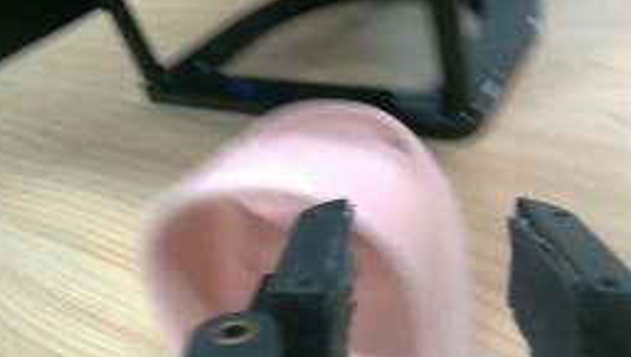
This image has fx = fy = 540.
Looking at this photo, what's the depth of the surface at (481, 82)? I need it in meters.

I'd say 0.294 meters.

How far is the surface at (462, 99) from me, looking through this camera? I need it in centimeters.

27.2 centimeters from the camera.

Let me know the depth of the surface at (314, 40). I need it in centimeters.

It's about 43.6 centimeters away.

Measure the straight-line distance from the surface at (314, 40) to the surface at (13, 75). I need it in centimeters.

Approximately 31.8 centimeters.

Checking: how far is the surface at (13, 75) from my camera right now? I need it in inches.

Roughly 22.3 inches from the viewpoint.

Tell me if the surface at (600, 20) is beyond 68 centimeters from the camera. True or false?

false

